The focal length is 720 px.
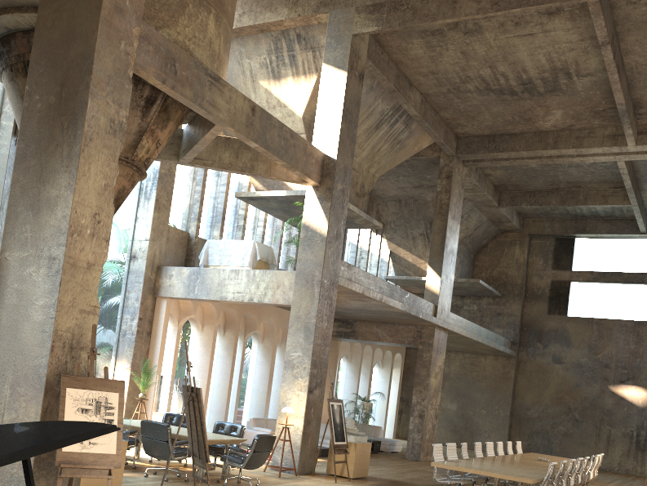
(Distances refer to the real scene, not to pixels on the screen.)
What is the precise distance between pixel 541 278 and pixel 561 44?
577 inches

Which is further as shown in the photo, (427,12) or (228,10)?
(427,12)

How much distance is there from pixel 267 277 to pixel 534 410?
656 inches

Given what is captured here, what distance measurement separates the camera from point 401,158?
20944 mm

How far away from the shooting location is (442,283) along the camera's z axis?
20768mm

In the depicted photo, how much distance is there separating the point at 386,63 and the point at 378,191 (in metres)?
9.29

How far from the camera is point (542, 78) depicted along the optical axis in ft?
56.6

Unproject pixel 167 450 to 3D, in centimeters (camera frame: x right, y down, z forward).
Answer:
(-237, 314, 1054)

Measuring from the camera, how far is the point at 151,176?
16774mm

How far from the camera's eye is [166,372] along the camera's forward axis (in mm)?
52291

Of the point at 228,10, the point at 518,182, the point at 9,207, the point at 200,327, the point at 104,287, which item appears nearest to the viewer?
the point at 9,207

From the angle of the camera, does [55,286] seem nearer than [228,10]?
Yes

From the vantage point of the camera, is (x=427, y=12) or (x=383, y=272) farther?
(x=383, y=272)

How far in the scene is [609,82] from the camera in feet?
56.1

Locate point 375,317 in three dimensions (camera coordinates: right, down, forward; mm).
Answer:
(1463, 2083, 20089)

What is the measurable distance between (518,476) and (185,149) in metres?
8.21

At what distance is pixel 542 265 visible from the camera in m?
28.9

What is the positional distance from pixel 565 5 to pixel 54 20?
9.69 meters

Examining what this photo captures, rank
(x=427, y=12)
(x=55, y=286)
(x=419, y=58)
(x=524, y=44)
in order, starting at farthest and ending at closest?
(x=419, y=58) > (x=524, y=44) > (x=427, y=12) > (x=55, y=286)

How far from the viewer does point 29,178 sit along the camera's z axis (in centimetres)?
822

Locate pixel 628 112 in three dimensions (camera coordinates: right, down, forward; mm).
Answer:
(7010, -2951, 17394)

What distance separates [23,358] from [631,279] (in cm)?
2452

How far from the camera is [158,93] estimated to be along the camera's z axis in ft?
37.4
